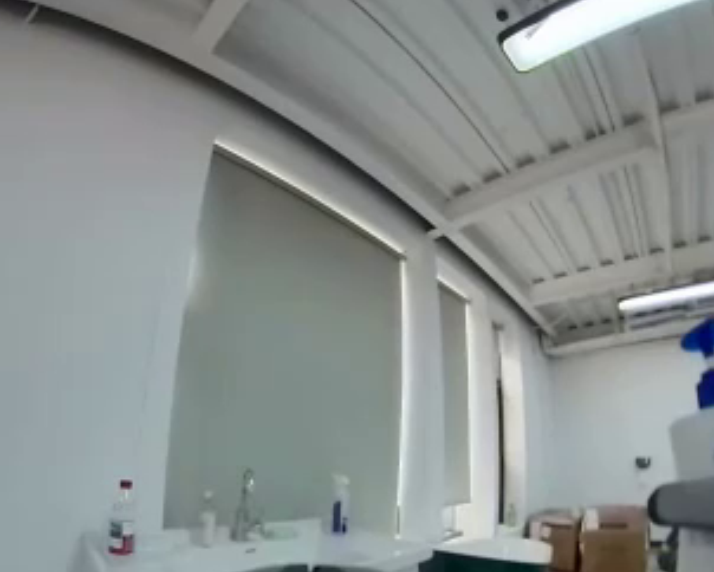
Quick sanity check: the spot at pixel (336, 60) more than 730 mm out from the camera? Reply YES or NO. YES.
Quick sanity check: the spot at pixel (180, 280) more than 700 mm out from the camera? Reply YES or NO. YES.
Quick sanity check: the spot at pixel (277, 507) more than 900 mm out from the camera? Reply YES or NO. YES.
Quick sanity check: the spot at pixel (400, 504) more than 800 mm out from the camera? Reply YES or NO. YES.
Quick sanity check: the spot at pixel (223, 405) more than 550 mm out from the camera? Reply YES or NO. YES.
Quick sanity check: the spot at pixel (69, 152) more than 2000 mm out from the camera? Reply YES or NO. NO.
